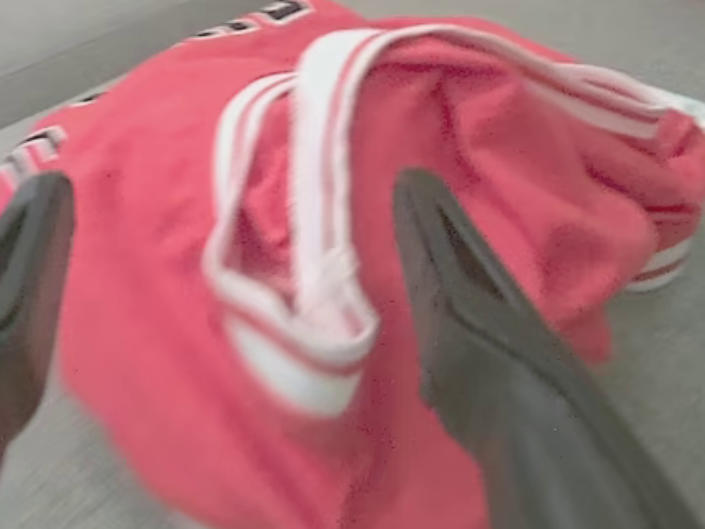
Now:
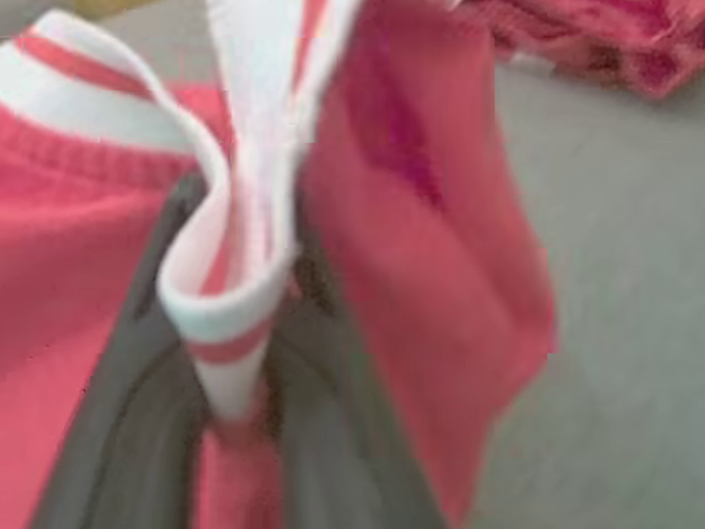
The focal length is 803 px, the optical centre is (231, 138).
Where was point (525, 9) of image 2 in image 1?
out of view
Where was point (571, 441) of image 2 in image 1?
out of view
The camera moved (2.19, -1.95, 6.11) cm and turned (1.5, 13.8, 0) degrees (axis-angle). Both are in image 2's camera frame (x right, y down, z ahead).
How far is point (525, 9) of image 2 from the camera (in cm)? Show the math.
In image 1: out of view, so can't triangulate
Estimated depth ~ 38.0 cm
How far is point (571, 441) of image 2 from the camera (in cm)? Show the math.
In image 1: out of view, so can't triangulate
Estimated depth ~ 20.4 cm
